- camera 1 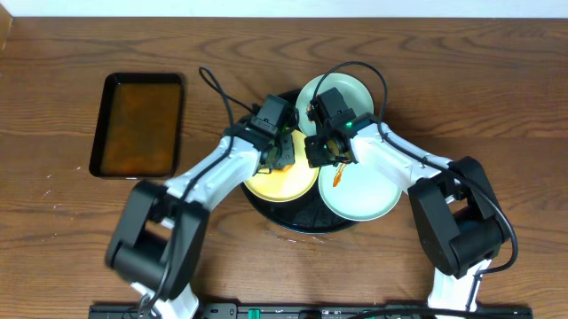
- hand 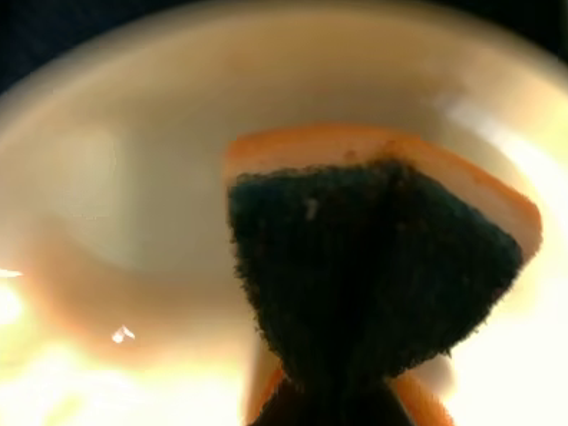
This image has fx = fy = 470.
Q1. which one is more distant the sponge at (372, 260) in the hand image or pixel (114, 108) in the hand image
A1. pixel (114, 108) in the hand image

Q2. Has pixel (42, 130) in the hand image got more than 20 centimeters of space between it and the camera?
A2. nope

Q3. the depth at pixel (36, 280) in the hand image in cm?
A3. roughly 11.3 centimeters

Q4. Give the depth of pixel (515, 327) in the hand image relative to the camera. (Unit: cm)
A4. roughly 11.7 centimeters

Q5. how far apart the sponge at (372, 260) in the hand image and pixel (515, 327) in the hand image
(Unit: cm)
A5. roughly 7.3 centimeters

